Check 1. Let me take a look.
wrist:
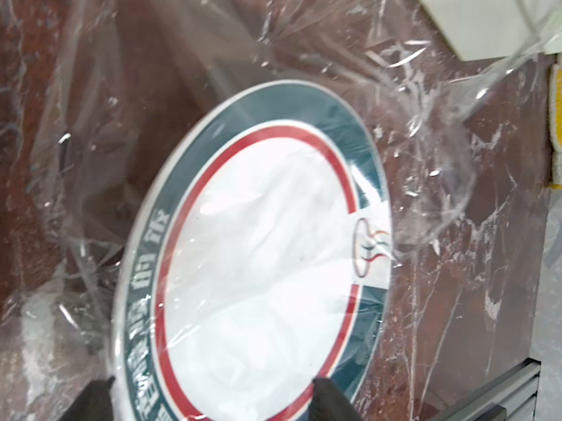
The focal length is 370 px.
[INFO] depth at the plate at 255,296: 7.1 inches
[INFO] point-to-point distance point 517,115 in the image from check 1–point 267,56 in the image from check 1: 16.5 inches
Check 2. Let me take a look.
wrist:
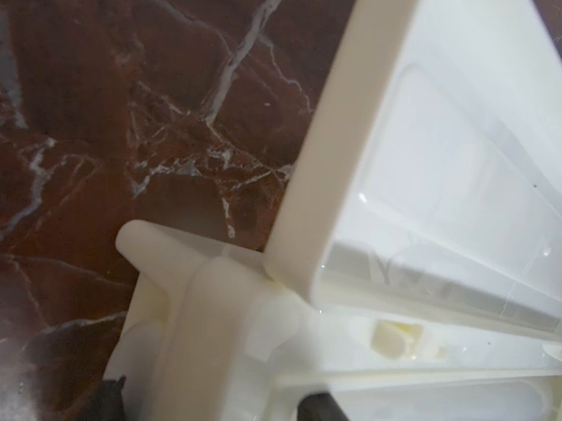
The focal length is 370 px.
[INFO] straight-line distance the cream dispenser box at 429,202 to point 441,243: 0.7 inches
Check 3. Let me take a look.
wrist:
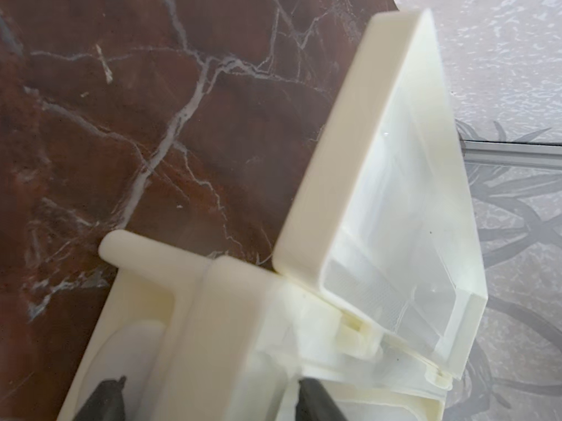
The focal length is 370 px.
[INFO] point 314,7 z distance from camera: 9.0 inches
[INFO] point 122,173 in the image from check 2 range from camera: 4.8 inches
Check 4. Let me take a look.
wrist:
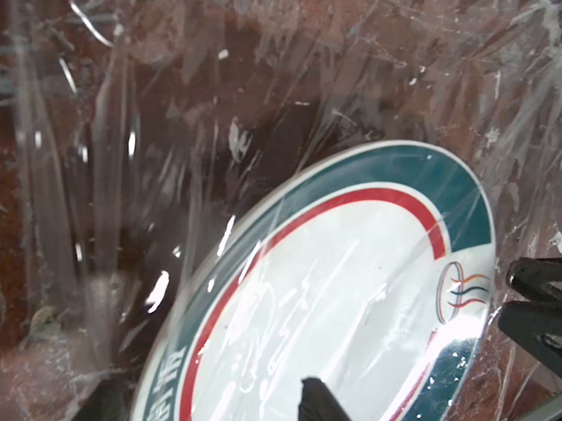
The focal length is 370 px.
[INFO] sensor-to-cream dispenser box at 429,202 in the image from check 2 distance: 5.2 inches
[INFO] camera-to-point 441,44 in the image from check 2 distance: 3.3 inches
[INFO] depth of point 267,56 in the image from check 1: 7.0 inches
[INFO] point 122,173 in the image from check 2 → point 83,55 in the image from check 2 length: 1.5 inches
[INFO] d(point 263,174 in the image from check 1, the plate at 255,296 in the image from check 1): 2.1 inches
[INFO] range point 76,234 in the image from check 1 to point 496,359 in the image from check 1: 21.5 inches
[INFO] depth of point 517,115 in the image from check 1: 19.3 inches
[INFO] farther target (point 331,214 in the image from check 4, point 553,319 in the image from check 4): Point 553,319 in the image from check 4
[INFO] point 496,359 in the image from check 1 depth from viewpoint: 20.8 inches
